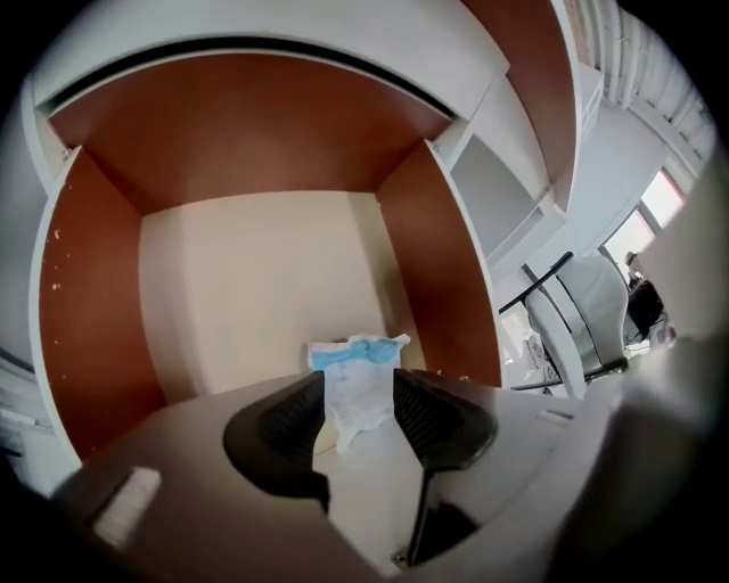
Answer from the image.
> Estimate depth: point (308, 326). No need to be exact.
15 cm.
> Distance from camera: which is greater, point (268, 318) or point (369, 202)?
Point (369, 202).
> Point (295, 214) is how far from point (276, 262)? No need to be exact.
6 cm.
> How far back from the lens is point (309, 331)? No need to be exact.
15 cm.
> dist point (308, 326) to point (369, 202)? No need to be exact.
17 cm.
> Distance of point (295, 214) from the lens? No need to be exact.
16 cm.
